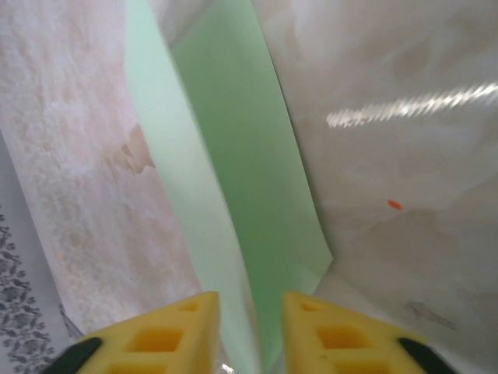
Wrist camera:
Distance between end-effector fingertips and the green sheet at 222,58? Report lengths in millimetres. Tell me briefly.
It's 82 millimeters.
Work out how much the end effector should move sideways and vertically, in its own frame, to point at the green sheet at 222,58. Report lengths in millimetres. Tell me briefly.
The gripper should go 10 millimeters left and 68 millimeters up.
